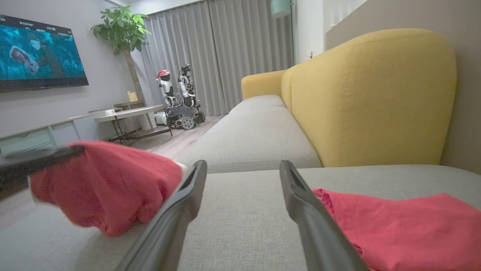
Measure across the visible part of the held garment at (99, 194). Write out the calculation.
Physical size: about 14.3 cm
Opposite edges: (88, 227), (118, 144)
Size in pixels = sqrt((118 - 88)^2 + (227 - 144)^2) = 88 px
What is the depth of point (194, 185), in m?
0.094
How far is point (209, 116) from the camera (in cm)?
387.9
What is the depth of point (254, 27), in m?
3.214
